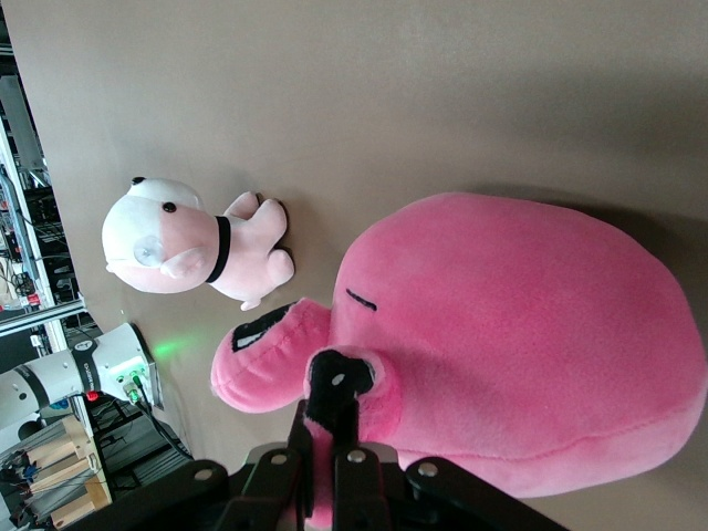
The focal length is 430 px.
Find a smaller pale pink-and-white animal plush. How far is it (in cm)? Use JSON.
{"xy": [189, 242], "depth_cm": 39.5}
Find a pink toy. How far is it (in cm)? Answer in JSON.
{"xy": [520, 347], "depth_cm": 17.0}
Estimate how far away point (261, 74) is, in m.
0.437
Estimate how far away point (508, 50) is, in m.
0.256
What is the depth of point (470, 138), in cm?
29.0
